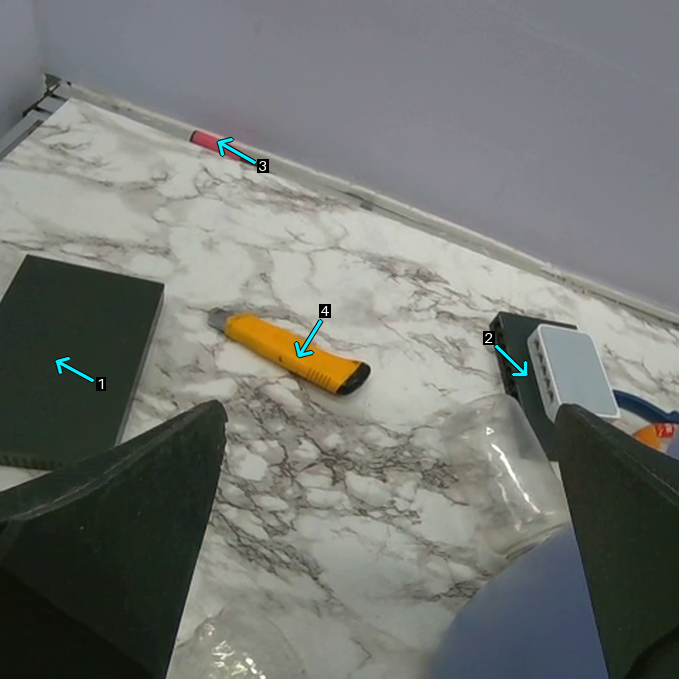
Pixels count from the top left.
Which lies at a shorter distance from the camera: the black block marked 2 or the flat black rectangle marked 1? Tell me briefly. the flat black rectangle
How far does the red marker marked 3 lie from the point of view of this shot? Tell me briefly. Looks like 614 mm.
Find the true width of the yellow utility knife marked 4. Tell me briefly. Close to 30 mm.
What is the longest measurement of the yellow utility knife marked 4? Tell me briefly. 142 mm.
